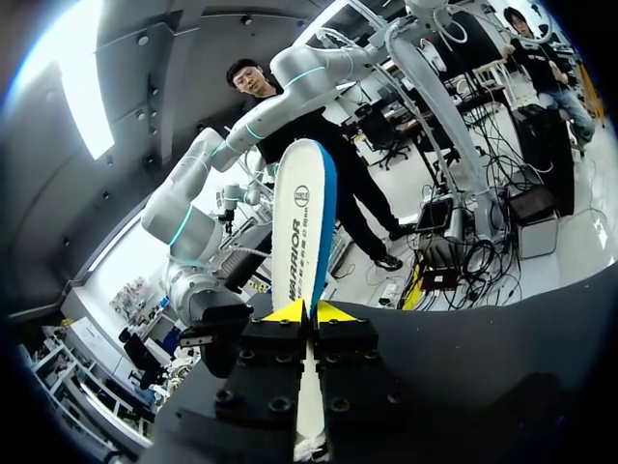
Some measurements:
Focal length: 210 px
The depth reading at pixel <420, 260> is 1010mm.
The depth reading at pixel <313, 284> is 107mm.
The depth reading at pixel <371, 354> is 68mm.
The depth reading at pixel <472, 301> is 672mm.
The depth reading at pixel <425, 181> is 2023mm.
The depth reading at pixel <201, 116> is 3646mm.
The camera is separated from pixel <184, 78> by 2153mm.
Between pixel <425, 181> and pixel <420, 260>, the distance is 1417mm.
